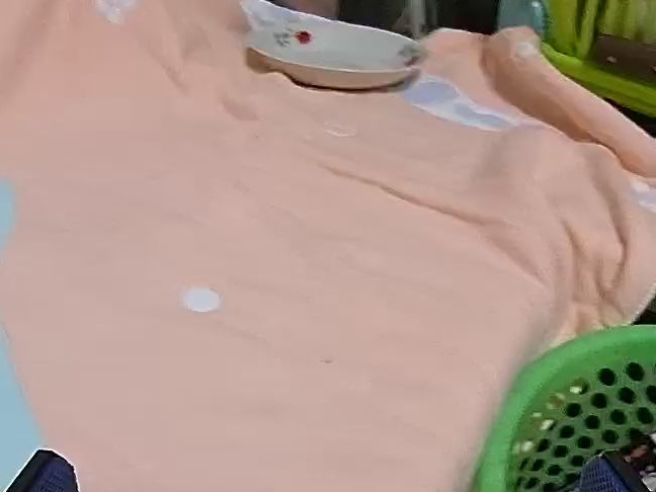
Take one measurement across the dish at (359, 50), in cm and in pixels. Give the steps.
Physical size ~ 17.9 cm
Edge pixels: (246, 47), (420, 63)
Size in pixels = sqrt((420 - 246)**2 + (63 - 47)**2) = 175 px
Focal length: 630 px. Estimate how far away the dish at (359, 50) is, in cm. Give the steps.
Depth = focal length * physical size / size in pixels = 630 * 17.9 / 175 = 64.4 cm
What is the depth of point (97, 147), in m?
0.460
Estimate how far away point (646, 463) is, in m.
0.381
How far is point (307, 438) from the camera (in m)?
0.256
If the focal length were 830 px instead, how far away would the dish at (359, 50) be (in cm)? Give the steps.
Depth = focal length * physical size / size in pixels = 830 * 17.9 / 175 = 84.9 cm
